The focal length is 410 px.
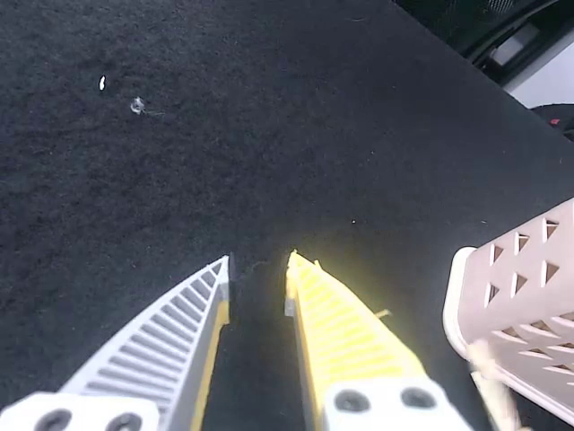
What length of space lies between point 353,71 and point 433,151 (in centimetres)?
7.9

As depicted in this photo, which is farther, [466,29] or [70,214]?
[466,29]

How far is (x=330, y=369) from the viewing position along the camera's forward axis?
9.0cm

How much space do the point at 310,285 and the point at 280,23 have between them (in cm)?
21.6

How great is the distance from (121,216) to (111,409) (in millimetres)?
118

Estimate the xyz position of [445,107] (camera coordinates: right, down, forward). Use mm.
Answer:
(128, -78, 311)

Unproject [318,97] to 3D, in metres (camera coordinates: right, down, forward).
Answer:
(0.027, -0.072, 0.262)

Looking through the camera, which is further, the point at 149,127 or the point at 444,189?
the point at 444,189

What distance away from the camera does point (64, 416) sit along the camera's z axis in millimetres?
72

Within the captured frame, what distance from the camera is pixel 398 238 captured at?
0.773 feet

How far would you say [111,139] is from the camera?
0.193m

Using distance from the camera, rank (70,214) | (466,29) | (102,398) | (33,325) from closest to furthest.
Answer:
(102,398)
(33,325)
(70,214)
(466,29)

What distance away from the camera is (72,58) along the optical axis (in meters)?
0.204

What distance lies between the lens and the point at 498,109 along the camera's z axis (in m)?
0.339

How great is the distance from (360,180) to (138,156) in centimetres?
12.6

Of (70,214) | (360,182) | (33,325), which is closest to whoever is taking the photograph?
(33,325)

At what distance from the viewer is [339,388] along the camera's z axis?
0.078m

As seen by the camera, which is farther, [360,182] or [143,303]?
[360,182]

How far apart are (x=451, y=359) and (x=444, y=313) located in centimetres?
2.4

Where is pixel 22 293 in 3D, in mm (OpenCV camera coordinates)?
(-95, 31, 152)

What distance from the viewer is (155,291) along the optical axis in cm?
17.0

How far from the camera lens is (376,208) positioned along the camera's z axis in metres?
0.239
